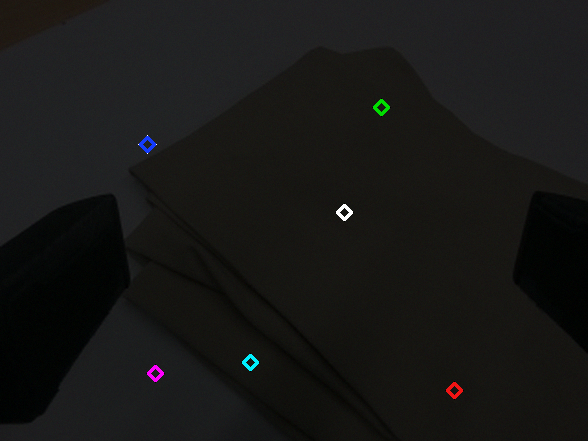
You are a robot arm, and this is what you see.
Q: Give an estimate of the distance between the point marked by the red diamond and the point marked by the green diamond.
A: 136 mm
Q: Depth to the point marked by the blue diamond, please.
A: 216 mm
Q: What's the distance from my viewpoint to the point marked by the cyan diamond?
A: 154 mm
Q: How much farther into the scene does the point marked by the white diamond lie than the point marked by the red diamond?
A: 40 mm
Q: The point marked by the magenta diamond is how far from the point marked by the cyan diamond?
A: 38 mm
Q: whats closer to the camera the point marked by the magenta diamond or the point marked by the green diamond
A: The point marked by the magenta diamond
